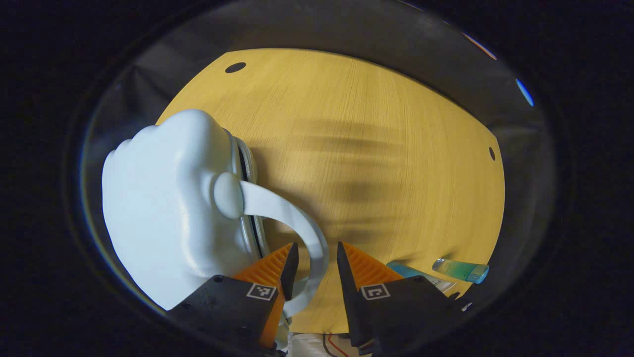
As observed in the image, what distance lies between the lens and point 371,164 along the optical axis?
22.3 centimetres

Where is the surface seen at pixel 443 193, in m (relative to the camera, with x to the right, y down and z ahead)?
(0.232, 0.024, 0.223)

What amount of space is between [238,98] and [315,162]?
0.679 ft

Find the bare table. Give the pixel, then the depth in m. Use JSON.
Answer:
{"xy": [376, 148], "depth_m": 0.227}

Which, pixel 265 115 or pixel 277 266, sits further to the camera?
pixel 265 115

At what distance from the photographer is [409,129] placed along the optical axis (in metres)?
0.239

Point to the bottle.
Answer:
[460, 270]

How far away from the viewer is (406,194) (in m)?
0.218

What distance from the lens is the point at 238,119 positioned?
225 millimetres

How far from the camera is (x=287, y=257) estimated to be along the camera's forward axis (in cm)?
11.4

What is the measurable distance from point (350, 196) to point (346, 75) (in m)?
0.277

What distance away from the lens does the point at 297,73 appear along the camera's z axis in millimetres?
251

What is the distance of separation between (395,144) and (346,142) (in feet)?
0.278

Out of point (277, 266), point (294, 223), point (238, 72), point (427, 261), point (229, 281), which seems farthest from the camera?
point (238, 72)

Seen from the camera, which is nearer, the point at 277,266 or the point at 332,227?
the point at 277,266

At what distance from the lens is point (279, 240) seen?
0.200 m

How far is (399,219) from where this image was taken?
211mm

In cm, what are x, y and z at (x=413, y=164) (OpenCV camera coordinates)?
(16.0, -3.1, 22.7)

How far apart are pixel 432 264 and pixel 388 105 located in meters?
0.352

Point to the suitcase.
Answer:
(168,213)
